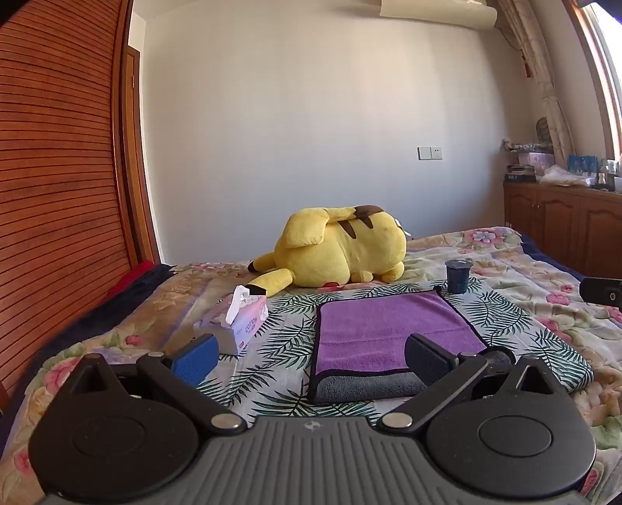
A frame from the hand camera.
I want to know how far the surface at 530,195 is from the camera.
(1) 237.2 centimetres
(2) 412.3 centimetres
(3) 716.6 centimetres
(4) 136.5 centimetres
(4) 136.5 centimetres
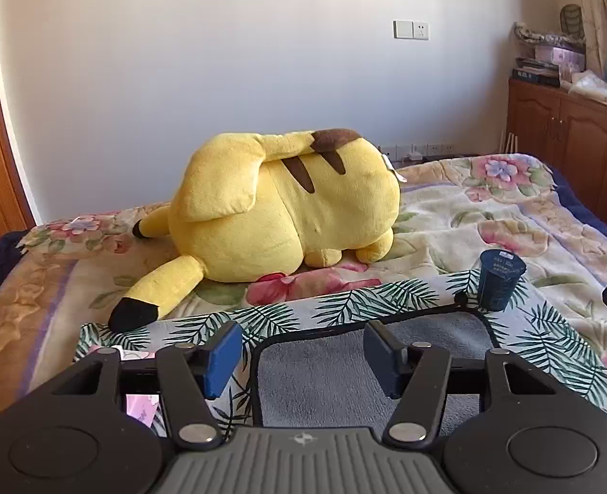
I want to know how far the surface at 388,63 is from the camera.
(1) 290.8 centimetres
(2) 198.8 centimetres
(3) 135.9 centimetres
(3) 135.9 centimetres
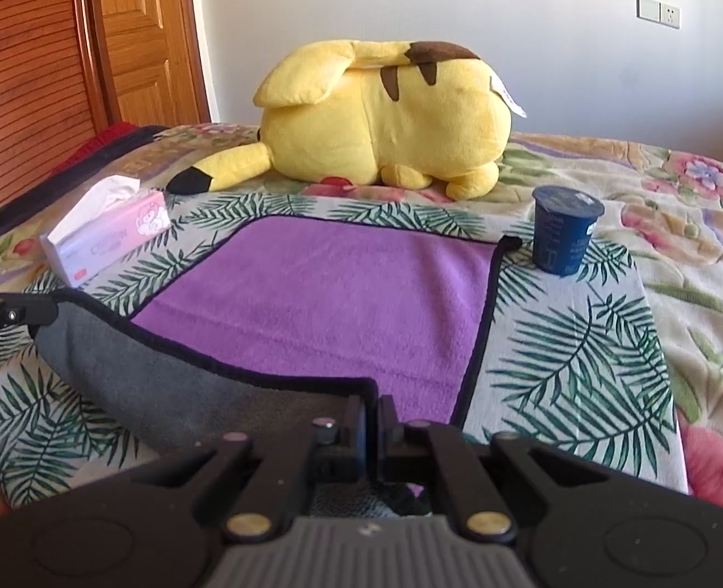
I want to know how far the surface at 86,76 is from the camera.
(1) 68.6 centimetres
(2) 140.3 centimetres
(1) 68.6 centimetres
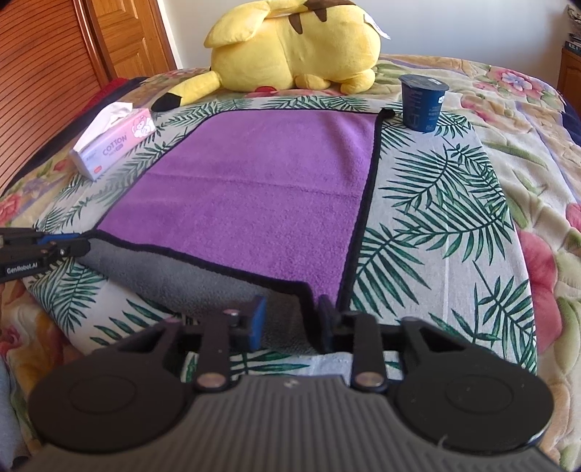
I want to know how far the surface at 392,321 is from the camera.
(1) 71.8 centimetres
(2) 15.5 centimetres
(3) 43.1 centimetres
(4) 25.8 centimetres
(2) 15.5 centimetres
